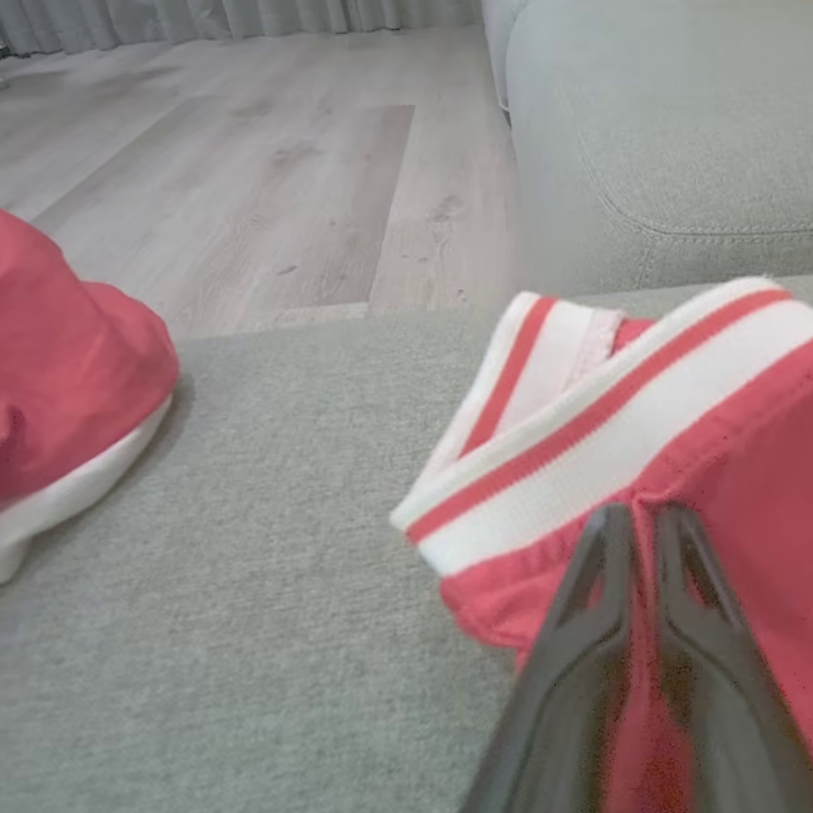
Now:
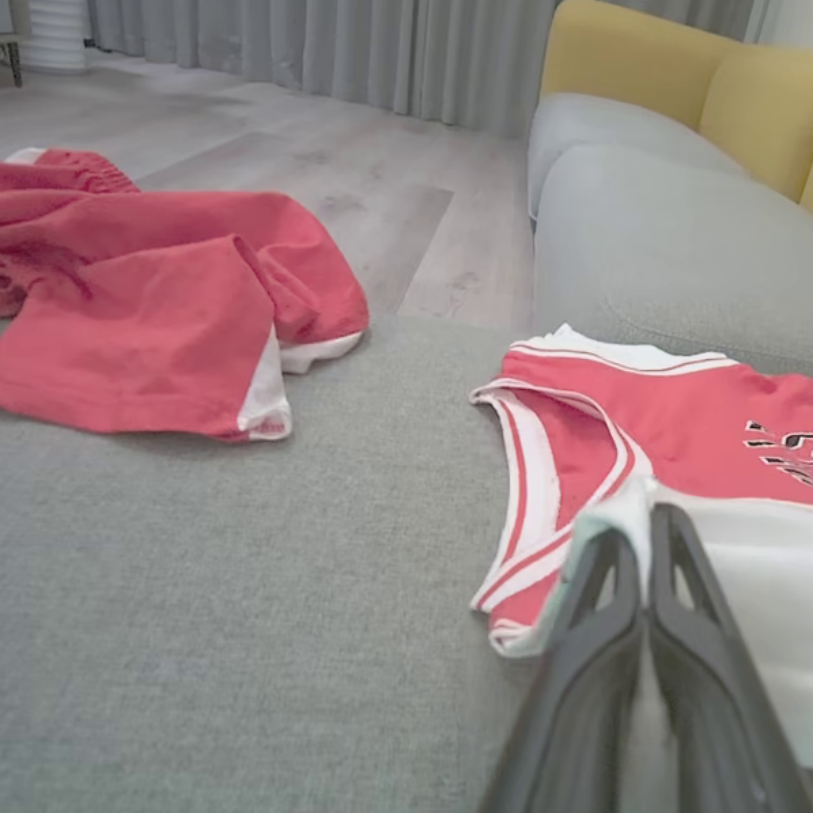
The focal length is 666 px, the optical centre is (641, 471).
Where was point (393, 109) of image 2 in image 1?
[332, 29]
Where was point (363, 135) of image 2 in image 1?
[305, 68]
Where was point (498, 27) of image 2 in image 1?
out of view
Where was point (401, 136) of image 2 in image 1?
[346, 57]
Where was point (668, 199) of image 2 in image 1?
[662, 32]
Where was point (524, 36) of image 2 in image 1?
out of view
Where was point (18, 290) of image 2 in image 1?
out of view
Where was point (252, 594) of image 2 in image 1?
out of view
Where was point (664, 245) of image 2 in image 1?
[674, 95]
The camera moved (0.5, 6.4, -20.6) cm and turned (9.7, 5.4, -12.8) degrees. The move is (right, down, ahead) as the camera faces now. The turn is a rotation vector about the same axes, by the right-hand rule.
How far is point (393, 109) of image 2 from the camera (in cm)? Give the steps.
In image 1: (332, 29)
Lens distortion: too large to triangulate
Depth ≈ 328.4 cm
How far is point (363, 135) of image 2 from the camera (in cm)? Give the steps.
In image 1: (305, 68)
Lens distortion: too large to triangulate
Depth ≈ 264.3 cm
